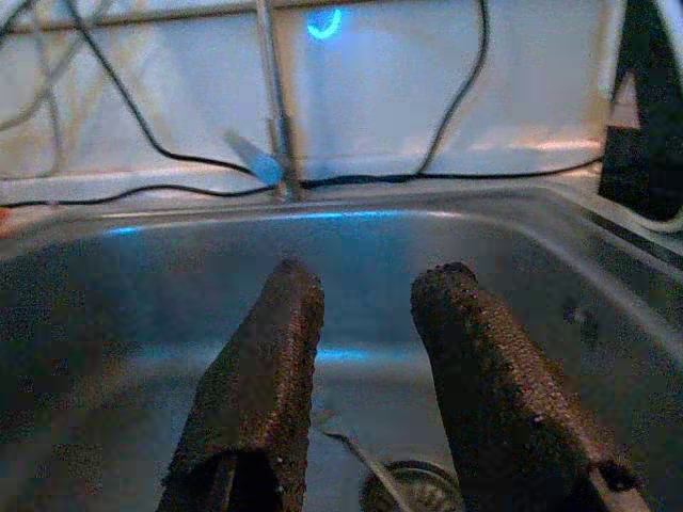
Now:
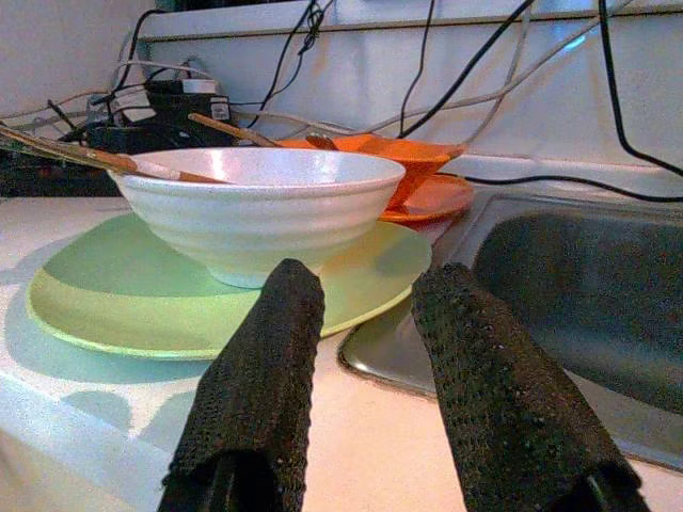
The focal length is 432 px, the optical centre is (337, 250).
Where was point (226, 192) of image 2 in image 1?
out of view
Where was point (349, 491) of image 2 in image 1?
out of view
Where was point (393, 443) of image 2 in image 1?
out of view
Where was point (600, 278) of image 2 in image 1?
[176, 286]
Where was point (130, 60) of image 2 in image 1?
out of view
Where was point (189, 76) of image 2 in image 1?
out of view
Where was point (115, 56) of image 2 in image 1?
out of view
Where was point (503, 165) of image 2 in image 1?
[94, 183]
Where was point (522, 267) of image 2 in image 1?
[74, 296]
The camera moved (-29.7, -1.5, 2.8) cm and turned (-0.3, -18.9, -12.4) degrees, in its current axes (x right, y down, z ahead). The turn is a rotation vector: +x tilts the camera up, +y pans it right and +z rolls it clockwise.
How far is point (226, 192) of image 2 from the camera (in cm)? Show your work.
Same point in image 1: out of view, so can't triangulate
Estimated depth ≈ 17.4 cm
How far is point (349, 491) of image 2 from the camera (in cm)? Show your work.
Same point in image 1: out of view, so can't triangulate
Estimated depth ≈ 12.8 cm
